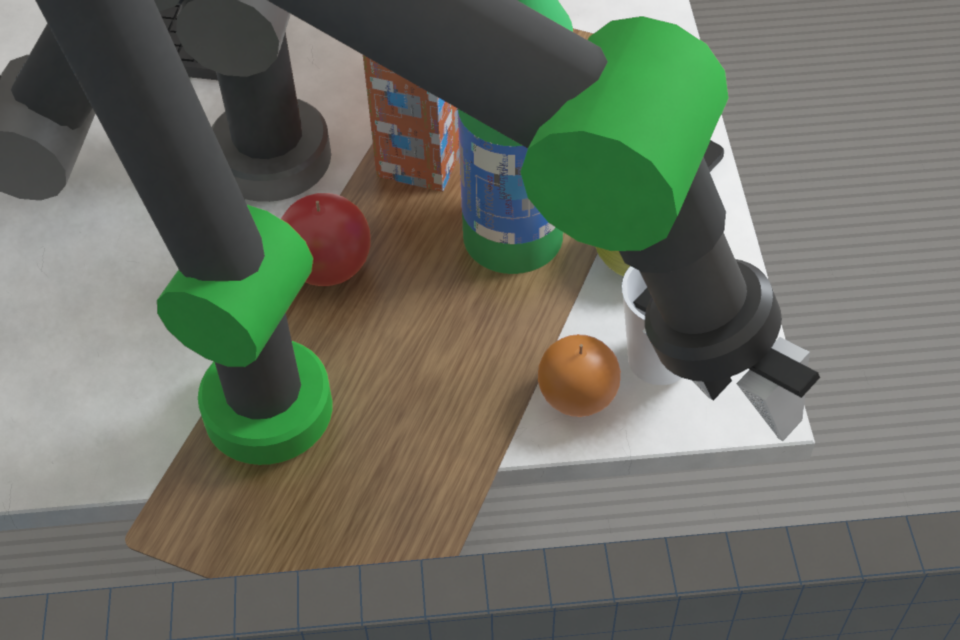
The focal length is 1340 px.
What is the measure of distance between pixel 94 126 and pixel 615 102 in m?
0.790

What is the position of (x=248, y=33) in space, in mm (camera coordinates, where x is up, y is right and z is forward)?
(226, -183, 1058)

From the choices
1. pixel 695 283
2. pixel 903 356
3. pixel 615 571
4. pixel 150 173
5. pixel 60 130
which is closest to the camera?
pixel 615 571

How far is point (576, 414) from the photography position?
1040 mm

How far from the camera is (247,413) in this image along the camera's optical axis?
1018mm

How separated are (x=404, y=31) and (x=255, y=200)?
59.9 centimetres

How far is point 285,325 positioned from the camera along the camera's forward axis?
3.189ft

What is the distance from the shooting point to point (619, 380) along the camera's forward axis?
1042 mm

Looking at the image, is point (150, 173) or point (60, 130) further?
point (60, 130)

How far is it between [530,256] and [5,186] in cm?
44.7

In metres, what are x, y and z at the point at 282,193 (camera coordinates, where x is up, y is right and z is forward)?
(0.113, -0.177, 1.198)

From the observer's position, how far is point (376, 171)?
121.5 centimetres

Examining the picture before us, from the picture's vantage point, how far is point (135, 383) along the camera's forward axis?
109.1cm

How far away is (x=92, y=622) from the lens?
401 millimetres

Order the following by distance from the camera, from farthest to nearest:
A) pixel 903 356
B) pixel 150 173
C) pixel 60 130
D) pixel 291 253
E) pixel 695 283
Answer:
1. pixel 903 356
2. pixel 60 130
3. pixel 291 253
4. pixel 150 173
5. pixel 695 283

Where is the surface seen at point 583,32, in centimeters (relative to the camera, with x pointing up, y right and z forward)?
(28.7, 10.3, 133.6)

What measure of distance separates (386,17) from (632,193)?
0.142 metres

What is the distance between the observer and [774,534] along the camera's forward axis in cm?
41.4

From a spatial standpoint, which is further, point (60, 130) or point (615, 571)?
point (60, 130)

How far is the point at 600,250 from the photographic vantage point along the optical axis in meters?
1.119

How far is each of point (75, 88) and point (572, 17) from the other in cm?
51.3

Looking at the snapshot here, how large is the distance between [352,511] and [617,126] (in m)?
0.497

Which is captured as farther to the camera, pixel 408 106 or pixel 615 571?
pixel 408 106
